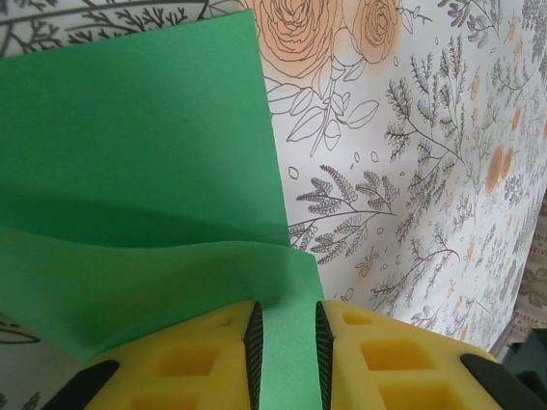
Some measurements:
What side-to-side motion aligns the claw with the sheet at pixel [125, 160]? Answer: Probably 31 mm to the left.
